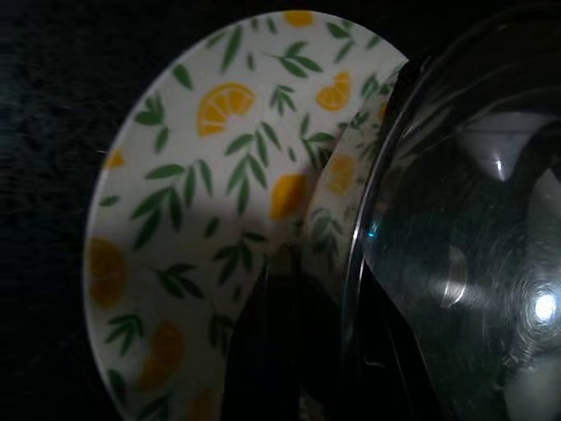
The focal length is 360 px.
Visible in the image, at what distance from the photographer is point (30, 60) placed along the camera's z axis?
0.092 m

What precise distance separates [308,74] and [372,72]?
0.104 feet

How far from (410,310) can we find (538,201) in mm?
73

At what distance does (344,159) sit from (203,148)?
4.8 cm

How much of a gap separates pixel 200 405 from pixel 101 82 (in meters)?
0.100

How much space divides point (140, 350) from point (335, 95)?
0.107 m

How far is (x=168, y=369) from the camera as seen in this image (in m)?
0.104

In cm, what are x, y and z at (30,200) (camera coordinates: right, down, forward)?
(-6.5, -0.1, 9.3)

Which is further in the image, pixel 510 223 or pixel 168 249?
pixel 510 223

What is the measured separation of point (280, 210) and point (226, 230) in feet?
0.068

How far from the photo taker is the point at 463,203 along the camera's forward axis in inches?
5.33

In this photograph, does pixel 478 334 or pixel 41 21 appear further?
pixel 478 334

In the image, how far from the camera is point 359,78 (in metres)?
0.139

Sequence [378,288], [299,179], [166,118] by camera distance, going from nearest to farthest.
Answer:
[378,288], [166,118], [299,179]

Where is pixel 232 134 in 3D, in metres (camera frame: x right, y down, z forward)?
(-0.015, -0.022, 0.113)

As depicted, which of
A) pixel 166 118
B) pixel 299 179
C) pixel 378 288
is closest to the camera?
pixel 378 288

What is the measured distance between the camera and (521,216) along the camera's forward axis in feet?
0.477

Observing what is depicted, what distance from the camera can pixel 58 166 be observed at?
0.095 metres

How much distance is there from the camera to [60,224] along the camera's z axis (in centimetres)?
9.6

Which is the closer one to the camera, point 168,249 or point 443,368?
point 168,249

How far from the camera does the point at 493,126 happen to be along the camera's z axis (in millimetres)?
132

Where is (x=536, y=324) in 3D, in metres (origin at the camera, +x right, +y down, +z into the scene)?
(0.106, 0.051, 0.149)

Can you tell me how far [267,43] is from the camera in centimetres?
11.7
